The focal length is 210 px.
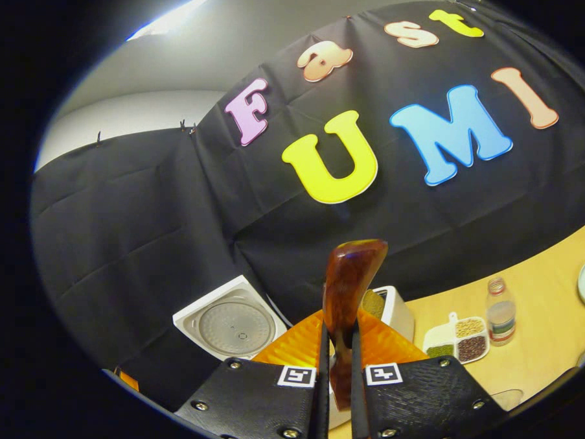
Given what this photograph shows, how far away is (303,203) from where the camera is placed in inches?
32.33

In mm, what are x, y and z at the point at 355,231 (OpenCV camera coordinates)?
(225, 48, 724)

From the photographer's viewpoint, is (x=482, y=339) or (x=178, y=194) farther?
(x=178, y=194)

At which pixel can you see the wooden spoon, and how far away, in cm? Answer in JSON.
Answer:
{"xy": [346, 296], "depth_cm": 8.7}

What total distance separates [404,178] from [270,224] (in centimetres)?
60.4

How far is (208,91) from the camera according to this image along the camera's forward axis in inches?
81.35

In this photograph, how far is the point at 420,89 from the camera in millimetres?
457

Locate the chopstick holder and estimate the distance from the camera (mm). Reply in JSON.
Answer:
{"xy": [393, 312], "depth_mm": 373}

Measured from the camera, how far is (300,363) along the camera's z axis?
0.238 ft

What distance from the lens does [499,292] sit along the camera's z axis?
0.598 feet

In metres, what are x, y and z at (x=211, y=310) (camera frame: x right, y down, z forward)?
(-0.197, 0.227, 0.406)

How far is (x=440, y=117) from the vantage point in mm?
454

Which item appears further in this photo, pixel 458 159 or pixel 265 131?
pixel 265 131

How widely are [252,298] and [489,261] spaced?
75.8 centimetres

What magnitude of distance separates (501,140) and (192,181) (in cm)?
161.9

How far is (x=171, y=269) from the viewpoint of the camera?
40.92 inches

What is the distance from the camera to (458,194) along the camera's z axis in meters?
0.491

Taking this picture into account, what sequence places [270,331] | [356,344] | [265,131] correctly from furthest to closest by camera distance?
[265,131], [270,331], [356,344]

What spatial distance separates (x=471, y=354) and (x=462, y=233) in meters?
0.452
